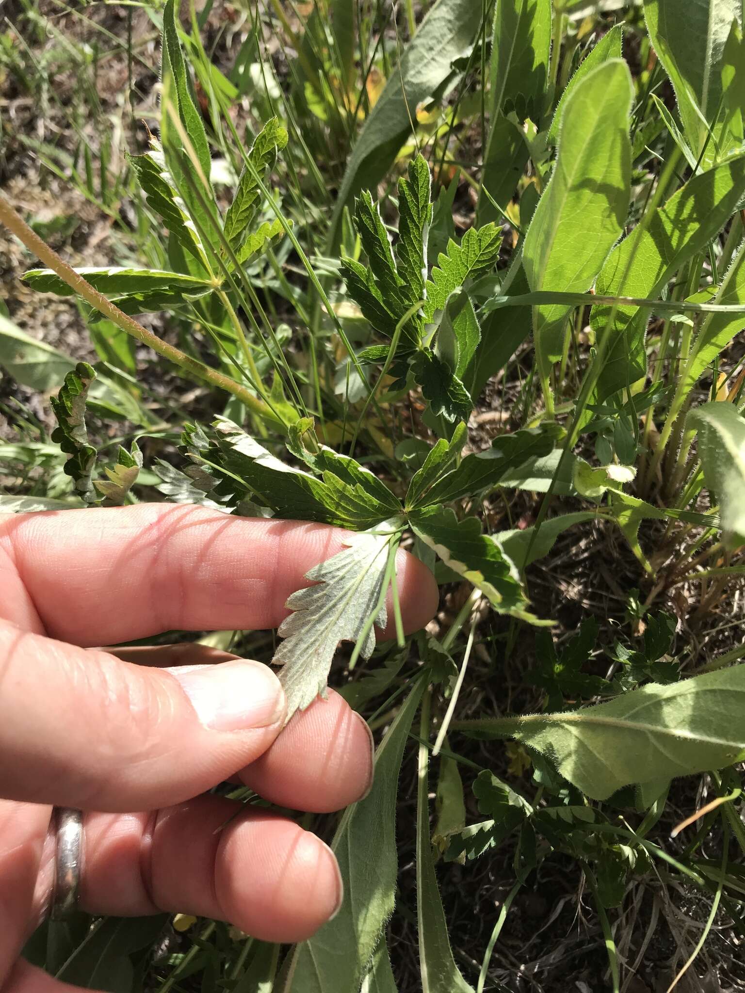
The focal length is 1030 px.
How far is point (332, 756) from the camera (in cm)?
16.1
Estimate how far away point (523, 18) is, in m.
0.155
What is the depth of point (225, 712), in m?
0.155
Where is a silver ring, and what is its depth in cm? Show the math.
Pixel: (67, 862)
Opposite edges: (64, 920), (70, 808)
Size in the image = sqrt((70 - 64)^2 + (920 - 808)^2) = 112 px
Real size: about 1.9 cm
Distance from the camera = focal length * real size / size in the image = 1030 * 1.9 / 112 = 17.5 cm
